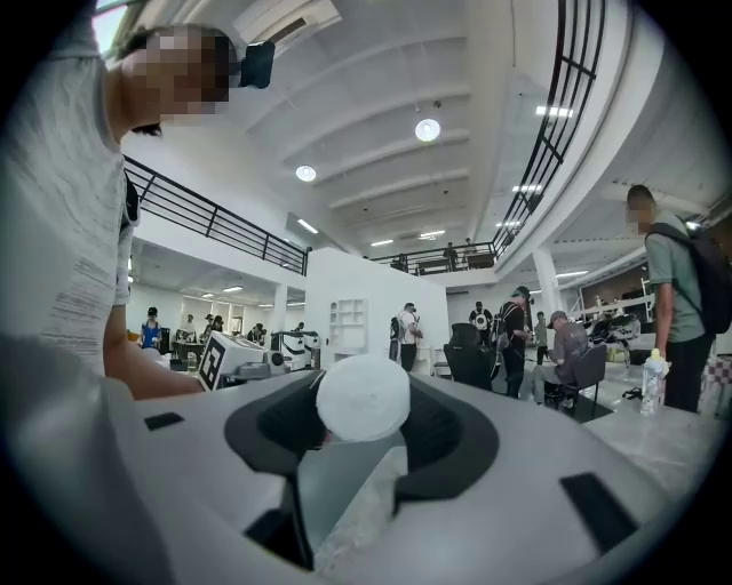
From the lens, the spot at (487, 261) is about 4.40 m away.
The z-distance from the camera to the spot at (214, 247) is 2.73 m.
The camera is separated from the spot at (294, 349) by 3.35 m.
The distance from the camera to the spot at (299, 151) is 3.94 m.
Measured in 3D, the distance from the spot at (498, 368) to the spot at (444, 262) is 4.13 m.
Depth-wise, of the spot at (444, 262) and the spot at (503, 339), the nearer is the spot at (503, 339).
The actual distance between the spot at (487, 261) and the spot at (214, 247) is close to 6.82 m.
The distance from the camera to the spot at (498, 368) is 1.48 m.
